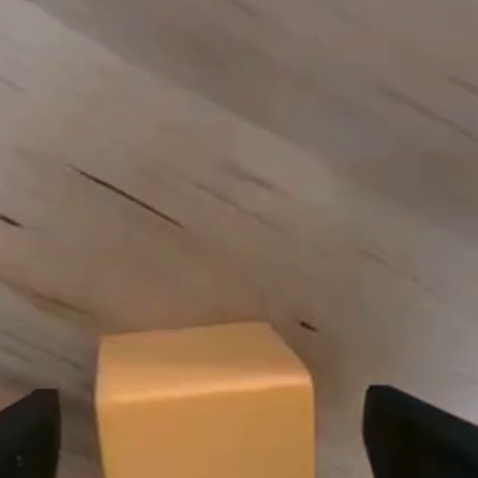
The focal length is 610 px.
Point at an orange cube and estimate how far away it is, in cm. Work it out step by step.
Pixel: (207, 411)
Edge pixels: (102, 457), (313, 432)
Span in pixels = sqrt((313 - 102)^2 + (457 - 432)^2) = 212 px
Physical span: about 3.1 cm
Depth = focal length * physical span / span in pixels = 610 * 3.1 / 212 = 8.9 cm
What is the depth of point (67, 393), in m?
0.116
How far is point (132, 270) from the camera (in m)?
0.111
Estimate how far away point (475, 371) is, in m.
0.122
